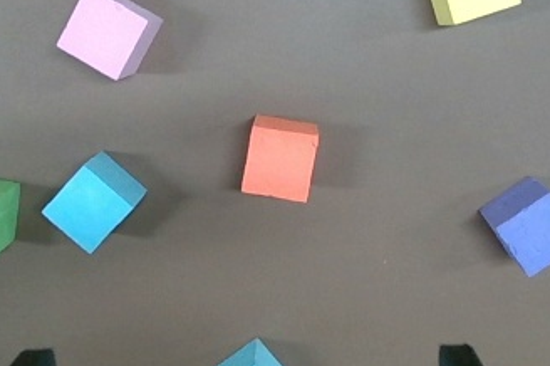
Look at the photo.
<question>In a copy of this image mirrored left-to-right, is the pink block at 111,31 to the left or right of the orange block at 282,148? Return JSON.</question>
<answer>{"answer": "right"}</answer>
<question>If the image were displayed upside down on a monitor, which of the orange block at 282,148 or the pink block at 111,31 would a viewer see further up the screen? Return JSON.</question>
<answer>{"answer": "the orange block"}</answer>
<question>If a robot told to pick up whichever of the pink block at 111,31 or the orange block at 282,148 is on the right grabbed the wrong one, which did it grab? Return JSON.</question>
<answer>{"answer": "the pink block"}</answer>
